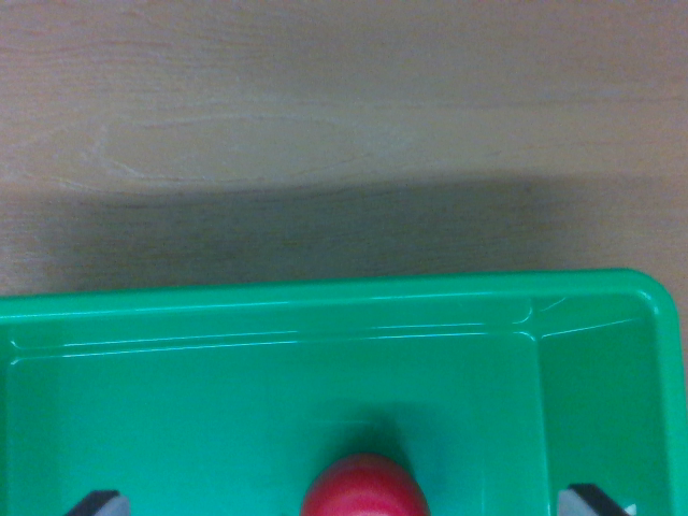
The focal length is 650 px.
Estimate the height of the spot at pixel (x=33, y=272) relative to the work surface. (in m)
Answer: Its height is 0.00 m.
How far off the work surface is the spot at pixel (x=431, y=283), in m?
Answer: It's 0.13 m up.
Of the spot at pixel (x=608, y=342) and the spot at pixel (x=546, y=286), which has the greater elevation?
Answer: It's the spot at pixel (x=546, y=286).
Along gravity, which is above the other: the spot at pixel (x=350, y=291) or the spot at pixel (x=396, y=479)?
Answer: The spot at pixel (x=350, y=291) is higher.
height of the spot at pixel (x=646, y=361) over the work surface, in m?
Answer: It's 0.12 m up.
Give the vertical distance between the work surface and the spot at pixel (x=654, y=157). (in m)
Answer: Its height is 0.00 m.
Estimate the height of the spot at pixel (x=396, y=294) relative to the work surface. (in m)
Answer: Its height is 0.13 m.
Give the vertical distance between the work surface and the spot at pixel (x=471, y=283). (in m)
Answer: It's 0.13 m up.
